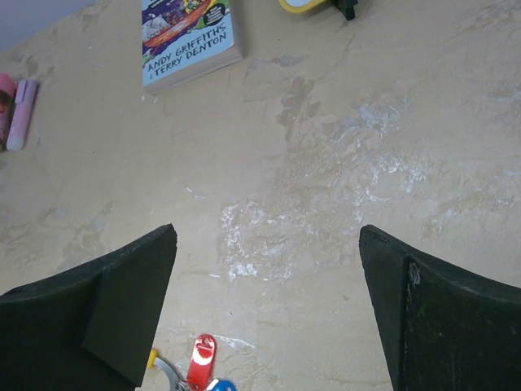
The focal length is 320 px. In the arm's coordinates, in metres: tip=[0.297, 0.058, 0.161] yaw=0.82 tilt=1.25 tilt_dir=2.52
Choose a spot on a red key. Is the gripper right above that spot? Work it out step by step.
Red key: at (205, 346)
Spot straight below the gripper: (324, 269)
Gap right in the image ≈ -0.116 m
Gap up in the image ≈ -0.067 m
Image right, in the arm's axes = (cos(yaw), sin(yaw)) = (cos(0.82), sin(0.82)) = (0.682, 0.731)
Image up, in the arm's axes = (-sin(yaw), cos(yaw)) = (-0.731, 0.682)
Move = gap right × image right + gap up × image up = -0.116 × (0.682, 0.731) + (-0.067) × (-0.731, 0.682) = (-0.030, -0.130) m
Target = tip + move = (0.297, 0.058) + (-0.030, -0.130) = (0.267, -0.072) m
Length of the move = √((-0.030)² + (-0.130)²) = 0.133 m
Lined up (within 0.02 m)? 0.133 ≥ 0.02, so no
